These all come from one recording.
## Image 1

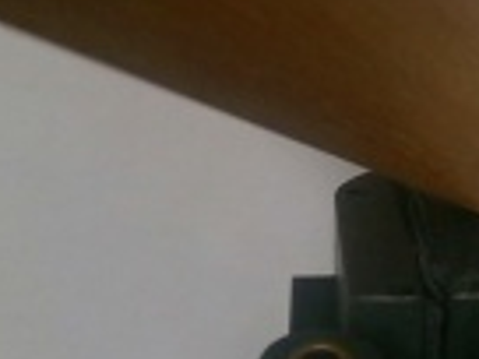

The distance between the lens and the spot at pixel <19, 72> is 154 mm.
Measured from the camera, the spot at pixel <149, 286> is 125 mm away.
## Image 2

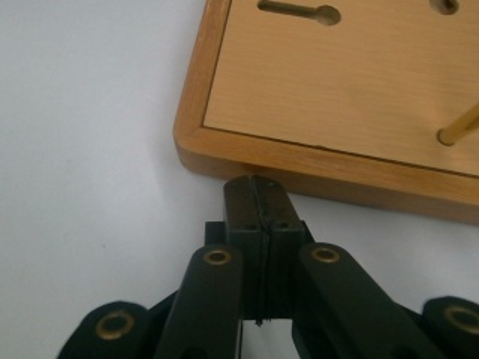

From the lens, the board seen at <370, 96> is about 110 mm away.
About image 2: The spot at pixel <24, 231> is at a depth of 108 mm.
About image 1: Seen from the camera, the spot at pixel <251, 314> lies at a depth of 117 mm.
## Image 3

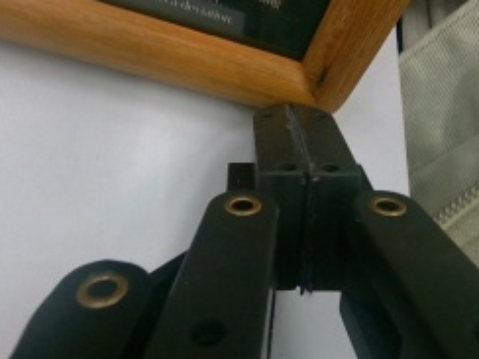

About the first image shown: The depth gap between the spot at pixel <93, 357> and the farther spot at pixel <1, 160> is 23 mm.
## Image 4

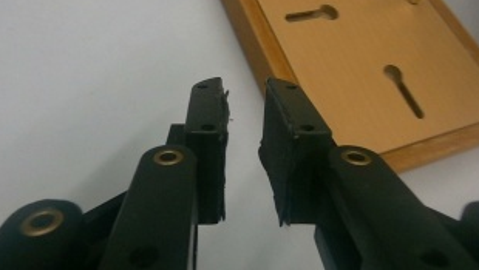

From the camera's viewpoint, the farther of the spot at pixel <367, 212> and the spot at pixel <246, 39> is the spot at pixel <246, 39>.
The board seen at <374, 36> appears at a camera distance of 174 mm.
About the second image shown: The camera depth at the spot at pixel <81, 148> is 118 mm.
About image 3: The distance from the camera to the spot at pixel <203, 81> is 103 mm.
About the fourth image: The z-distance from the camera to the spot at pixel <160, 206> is 62 mm.
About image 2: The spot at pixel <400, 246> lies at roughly 116 mm from the camera.
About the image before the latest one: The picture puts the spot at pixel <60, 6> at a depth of 94 mm.
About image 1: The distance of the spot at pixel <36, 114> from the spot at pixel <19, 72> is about 12 mm.
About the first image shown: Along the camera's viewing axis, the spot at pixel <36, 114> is 148 mm out.
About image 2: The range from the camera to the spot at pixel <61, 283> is 104 mm.
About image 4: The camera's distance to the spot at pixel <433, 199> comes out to 164 mm.
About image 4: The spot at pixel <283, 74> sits 155 mm from the camera.
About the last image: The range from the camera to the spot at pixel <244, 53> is 178 mm.
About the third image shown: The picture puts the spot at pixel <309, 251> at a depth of 80 mm.
